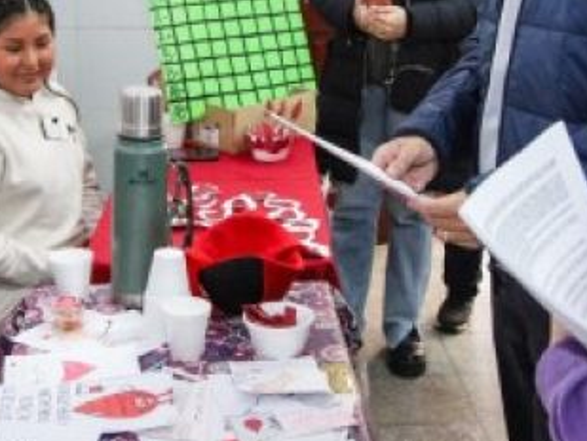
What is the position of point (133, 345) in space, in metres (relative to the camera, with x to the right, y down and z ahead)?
(-0.25, 0.19, 1.88)

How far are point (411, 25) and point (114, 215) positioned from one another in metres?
1.52

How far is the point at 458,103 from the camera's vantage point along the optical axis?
2.08 metres

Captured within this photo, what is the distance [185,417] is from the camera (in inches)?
65.1

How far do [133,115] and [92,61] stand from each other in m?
2.52

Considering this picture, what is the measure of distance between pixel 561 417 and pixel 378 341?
2.74 metres

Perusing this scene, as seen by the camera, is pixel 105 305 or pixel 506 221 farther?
pixel 105 305

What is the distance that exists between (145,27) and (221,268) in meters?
2.59

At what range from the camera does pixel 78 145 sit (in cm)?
283

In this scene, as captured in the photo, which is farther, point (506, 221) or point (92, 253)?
point (92, 253)

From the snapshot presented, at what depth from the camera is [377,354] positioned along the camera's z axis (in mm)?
3718

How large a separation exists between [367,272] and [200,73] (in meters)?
1.04

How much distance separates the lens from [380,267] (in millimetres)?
4454

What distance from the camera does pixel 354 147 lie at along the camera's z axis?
3.53 m

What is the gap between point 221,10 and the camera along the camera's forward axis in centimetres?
292

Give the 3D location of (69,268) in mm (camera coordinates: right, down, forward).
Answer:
(-372, 79, 2020)

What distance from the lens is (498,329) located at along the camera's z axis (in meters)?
2.10

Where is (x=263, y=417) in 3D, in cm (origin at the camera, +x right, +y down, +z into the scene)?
(-4, 26, 165)

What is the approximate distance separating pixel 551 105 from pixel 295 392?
1.83 ft

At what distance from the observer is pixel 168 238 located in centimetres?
206
